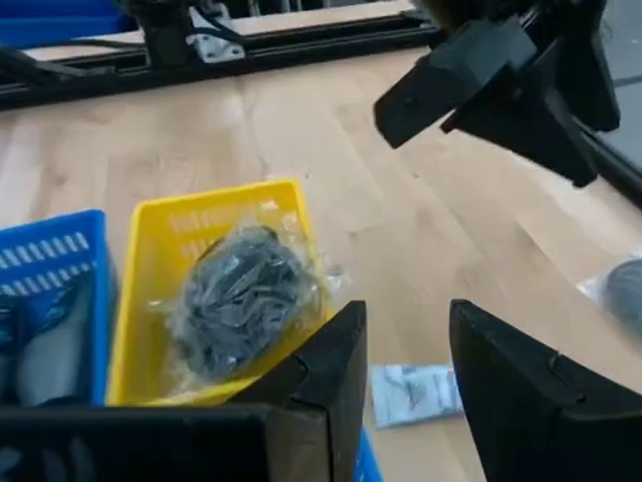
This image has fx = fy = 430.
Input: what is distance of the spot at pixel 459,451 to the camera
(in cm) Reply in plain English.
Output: Looking through the camera, the spot at pixel 459,451 is about 23.4 centimetres away.
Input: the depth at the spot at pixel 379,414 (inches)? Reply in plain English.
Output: Relative to the camera, the spot at pixel 379,414 sits at a depth of 9.8 inches.
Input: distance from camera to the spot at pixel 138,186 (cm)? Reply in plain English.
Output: From the viewpoint of this photo, the spot at pixel 138,186 is 41.4 centimetres away.
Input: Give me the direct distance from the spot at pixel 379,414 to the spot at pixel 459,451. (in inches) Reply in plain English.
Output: The Euclidean distance from the spot at pixel 379,414 to the spot at pixel 459,451 measures 1.9 inches.
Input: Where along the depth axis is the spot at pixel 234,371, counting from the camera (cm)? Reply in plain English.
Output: The spot at pixel 234,371 has a depth from the camera of 21.5 centimetres.
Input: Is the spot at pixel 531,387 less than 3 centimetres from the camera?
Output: Nope.
